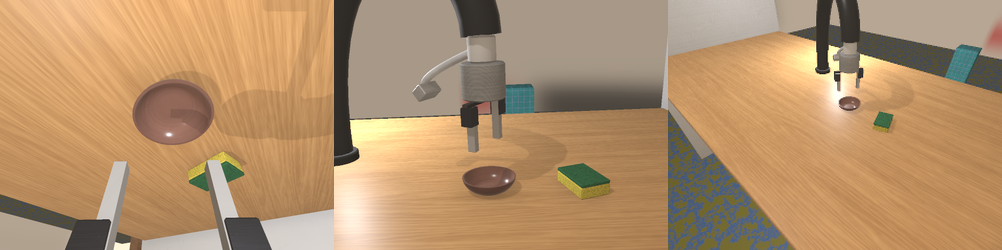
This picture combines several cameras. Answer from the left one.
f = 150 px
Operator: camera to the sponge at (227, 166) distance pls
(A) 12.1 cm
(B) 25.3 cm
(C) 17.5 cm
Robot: (B)
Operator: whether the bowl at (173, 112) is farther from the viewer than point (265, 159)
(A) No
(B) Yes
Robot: (A)
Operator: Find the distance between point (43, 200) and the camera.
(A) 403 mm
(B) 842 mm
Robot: (A)
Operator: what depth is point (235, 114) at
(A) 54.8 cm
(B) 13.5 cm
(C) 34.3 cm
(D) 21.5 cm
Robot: (D)
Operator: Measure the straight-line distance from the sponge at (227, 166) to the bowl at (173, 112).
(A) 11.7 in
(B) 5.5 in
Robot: (B)
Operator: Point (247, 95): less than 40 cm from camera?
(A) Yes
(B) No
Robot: (A)
